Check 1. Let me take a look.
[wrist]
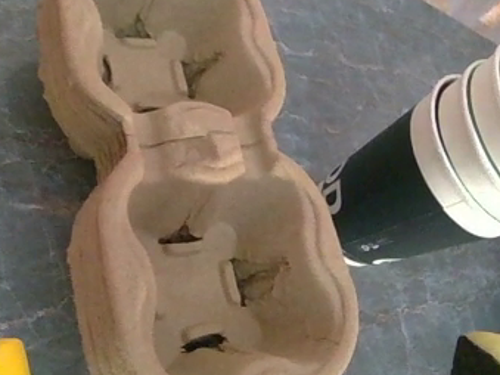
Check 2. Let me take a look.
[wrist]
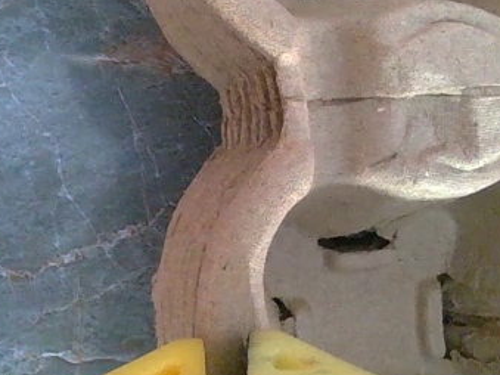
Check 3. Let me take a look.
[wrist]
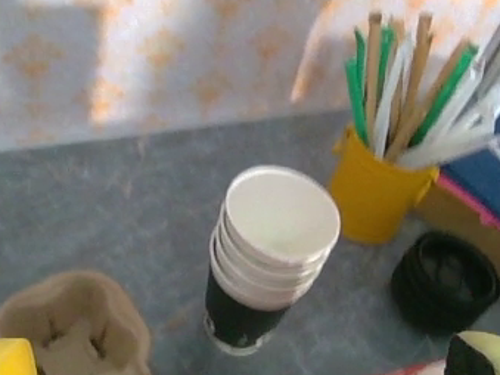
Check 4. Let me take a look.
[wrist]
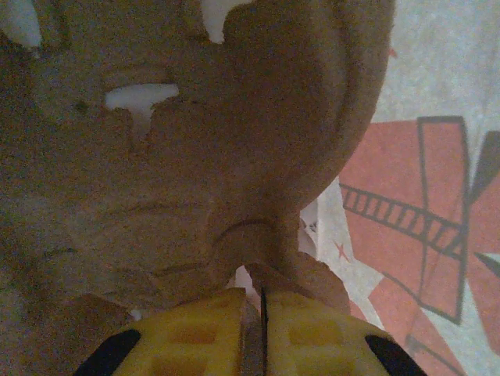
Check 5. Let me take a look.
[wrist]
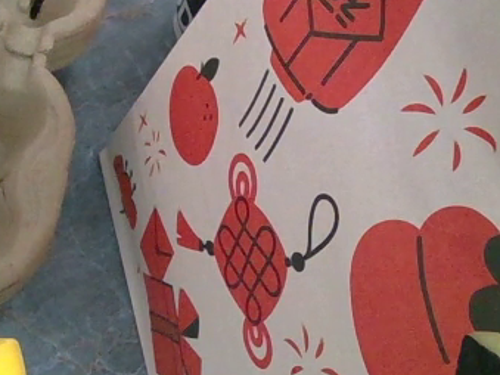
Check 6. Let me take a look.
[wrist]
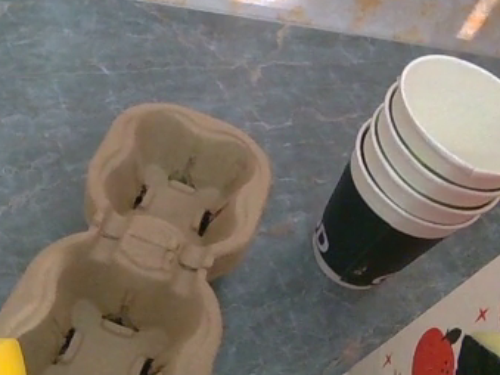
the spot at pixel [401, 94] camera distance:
30.9 centimeters
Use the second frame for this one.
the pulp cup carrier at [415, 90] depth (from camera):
10.5 centimeters
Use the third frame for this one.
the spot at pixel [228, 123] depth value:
74.5 centimeters
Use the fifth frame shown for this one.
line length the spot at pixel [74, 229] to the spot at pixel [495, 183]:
21.9 centimeters
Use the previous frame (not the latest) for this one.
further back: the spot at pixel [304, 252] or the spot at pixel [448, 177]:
The spot at pixel [304, 252]
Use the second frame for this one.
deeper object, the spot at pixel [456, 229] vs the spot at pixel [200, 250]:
The spot at pixel [456, 229]
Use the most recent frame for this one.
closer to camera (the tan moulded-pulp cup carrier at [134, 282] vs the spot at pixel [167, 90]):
The tan moulded-pulp cup carrier at [134, 282]
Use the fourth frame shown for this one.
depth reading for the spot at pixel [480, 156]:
13.8 centimeters
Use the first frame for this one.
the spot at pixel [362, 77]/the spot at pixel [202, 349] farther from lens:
The spot at pixel [362, 77]
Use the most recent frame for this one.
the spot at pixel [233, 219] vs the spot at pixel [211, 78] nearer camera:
The spot at pixel [233, 219]
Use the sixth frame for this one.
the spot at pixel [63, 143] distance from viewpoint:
42.5 centimeters
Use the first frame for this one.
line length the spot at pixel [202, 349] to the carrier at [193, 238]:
5.1 centimeters
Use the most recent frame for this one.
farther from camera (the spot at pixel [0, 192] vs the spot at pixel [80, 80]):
The spot at pixel [80, 80]
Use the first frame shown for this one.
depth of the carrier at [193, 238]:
26.7 centimeters
